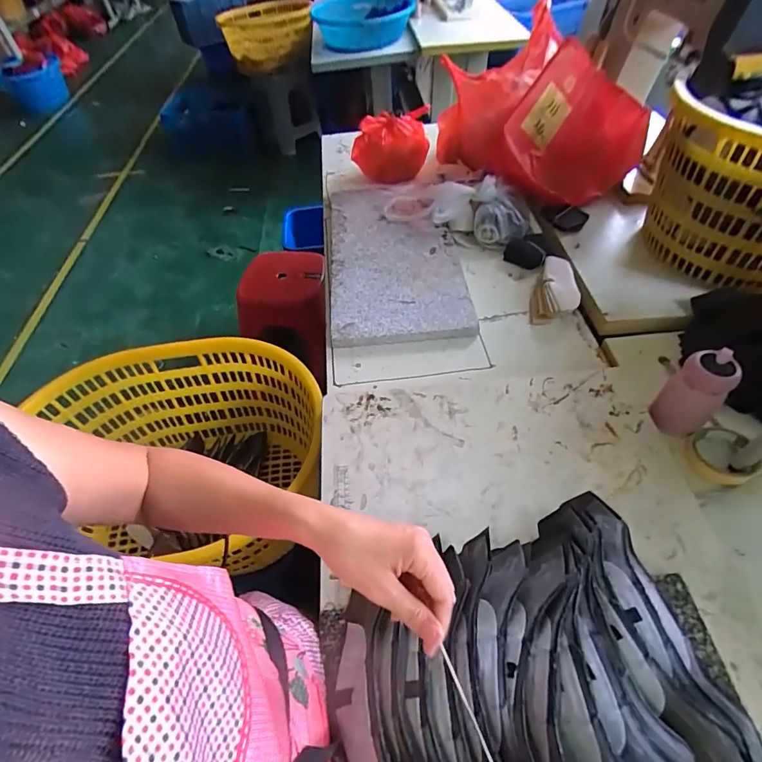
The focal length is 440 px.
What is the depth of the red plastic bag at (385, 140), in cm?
126.4
